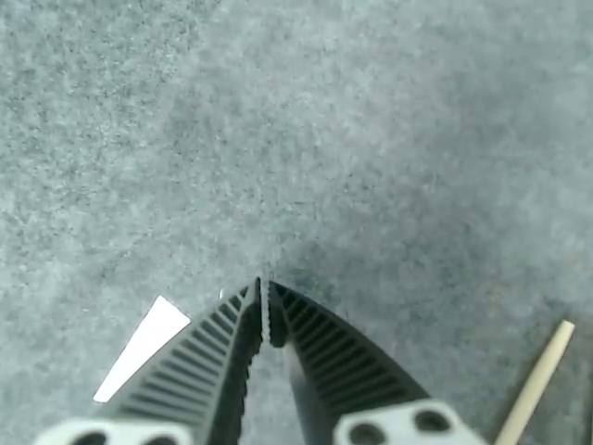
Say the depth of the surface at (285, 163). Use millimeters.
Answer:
152 mm.
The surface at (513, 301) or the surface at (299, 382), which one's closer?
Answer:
The surface at (299, 382) is the nearer one.
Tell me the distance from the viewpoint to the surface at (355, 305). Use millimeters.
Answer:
It's roughly 153 mm from the lens.
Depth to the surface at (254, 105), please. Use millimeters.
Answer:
The depth is 152 mm.
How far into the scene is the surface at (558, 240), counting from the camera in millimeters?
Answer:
I'd estimate 155 mm.
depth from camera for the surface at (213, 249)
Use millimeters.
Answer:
Roughly 151 mm from the viewpoint.
